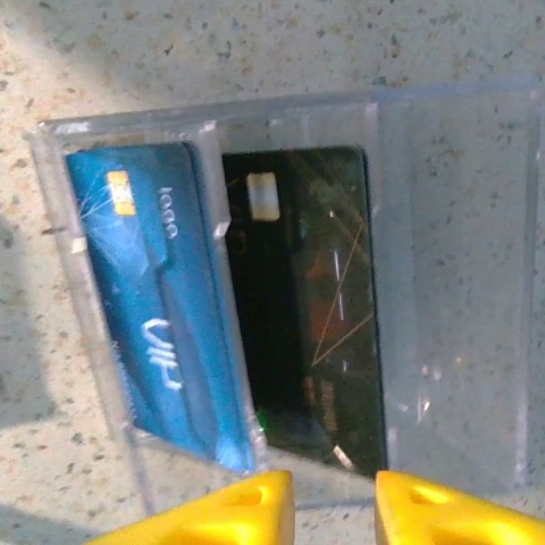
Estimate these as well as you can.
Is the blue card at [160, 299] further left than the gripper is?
Yes.
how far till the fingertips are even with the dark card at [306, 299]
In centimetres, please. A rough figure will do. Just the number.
5
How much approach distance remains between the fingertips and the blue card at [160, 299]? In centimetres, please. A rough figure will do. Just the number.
5
